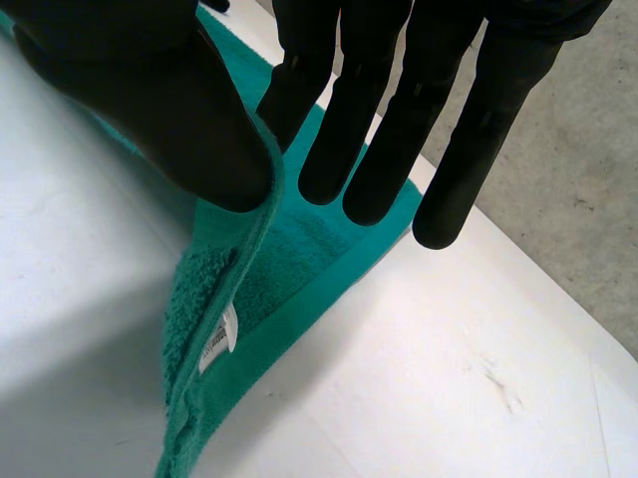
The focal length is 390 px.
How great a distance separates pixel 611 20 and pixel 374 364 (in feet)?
1.855

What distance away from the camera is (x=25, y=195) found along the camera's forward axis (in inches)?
6.95

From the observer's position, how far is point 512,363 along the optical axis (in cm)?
33.1

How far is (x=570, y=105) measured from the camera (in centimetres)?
54.6

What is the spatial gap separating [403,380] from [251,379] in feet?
0.344

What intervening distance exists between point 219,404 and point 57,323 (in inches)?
2.75

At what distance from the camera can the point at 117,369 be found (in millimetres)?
148

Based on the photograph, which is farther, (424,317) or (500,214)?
(500,214)

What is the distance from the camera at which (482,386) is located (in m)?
0.281

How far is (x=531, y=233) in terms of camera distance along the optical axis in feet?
2.005

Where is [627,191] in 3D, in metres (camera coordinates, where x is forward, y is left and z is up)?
(0.538, -0.432, 0.061)

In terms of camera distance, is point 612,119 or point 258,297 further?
point 612,119

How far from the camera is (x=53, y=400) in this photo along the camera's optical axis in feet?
0.425

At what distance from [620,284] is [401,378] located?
51.6 cm

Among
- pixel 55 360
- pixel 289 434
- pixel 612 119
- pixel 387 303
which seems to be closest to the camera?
pixel 55 360

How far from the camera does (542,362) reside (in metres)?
0.367

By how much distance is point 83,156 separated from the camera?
0.212 m

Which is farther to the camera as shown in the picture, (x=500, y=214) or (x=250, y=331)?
(x=500, y=214)

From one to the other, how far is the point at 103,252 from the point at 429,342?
0.217 m

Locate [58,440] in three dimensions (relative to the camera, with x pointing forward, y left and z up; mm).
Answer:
(123, 82, -65)

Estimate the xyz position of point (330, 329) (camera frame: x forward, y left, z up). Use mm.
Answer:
(231, -9, -55)

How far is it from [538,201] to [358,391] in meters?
0.517

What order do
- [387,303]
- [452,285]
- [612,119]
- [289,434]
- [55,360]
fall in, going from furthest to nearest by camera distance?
[612,119]
[452,285]
[387,303]
[289,434]
[55,360]
